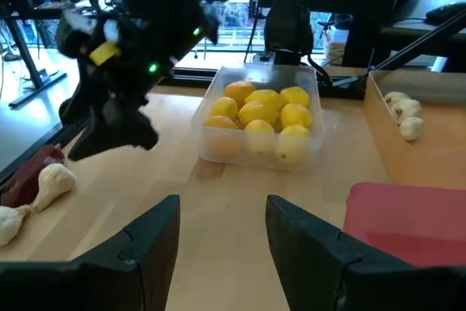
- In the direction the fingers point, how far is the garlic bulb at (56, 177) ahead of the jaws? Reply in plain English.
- Approximately 24.7 cm.
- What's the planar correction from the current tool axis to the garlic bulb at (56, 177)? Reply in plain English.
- You'd move 20.5 cm to the left and 9.7 cm down.
